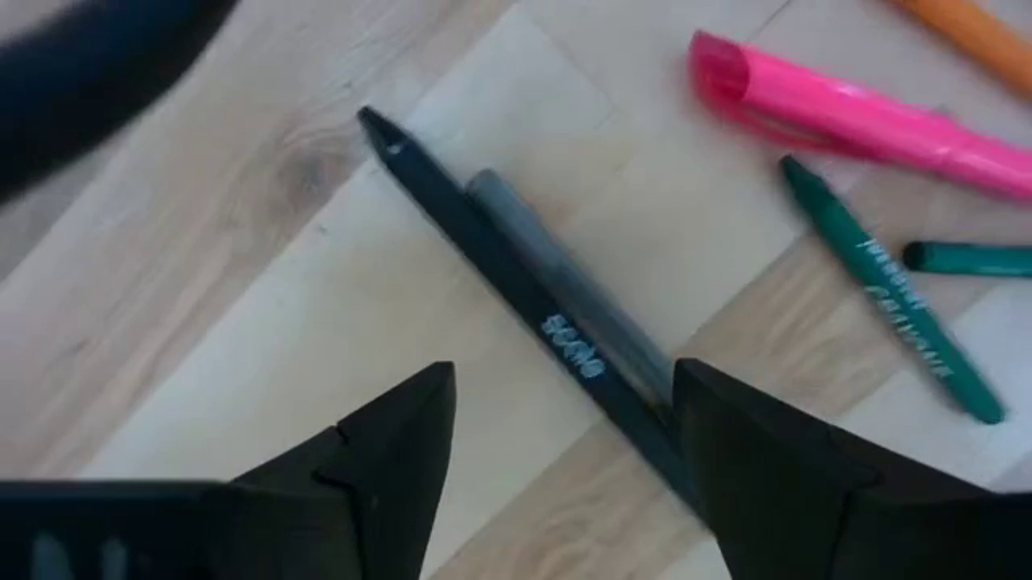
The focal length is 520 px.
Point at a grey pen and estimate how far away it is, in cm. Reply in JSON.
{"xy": [624, 343], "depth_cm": 13.1}
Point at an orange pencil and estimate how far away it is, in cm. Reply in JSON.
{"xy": [976, 31], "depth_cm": 11.7}
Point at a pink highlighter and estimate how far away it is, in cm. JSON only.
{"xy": [873, 128], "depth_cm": 11.5}
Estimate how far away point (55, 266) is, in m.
0.128
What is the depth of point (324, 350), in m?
0.133
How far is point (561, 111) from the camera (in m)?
0.122
